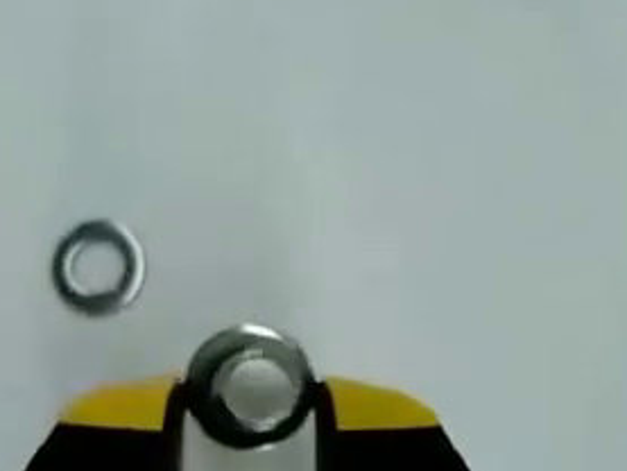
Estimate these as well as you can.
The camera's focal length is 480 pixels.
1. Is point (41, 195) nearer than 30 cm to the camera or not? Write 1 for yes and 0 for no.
1
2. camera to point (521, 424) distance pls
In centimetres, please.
Looks like 17.6 cm.
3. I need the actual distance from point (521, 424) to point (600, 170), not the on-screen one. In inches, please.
Roughly 5.4 in in a straight line.
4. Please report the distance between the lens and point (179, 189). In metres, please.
Maybe 0.184 m.
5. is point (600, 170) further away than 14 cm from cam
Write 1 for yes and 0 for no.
1
